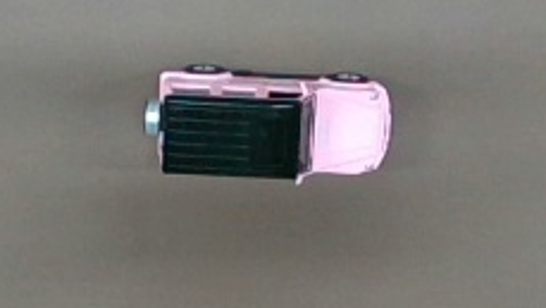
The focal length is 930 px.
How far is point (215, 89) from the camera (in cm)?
47.6
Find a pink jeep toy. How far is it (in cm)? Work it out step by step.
Position in the image: (225, 122)
Edge pixels: (145, 118), (388, 131)
Size in the image = sqrt((388 - 145)^2 + (131 - 118)^2) = 243 px
Actual size ≈ 12.7 cm
Distance from the camera = focal length * actual size / size in the image = 930 * 12.7 / 243 = 48.6 cm
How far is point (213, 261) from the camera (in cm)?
53.7
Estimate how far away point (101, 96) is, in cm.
52.1
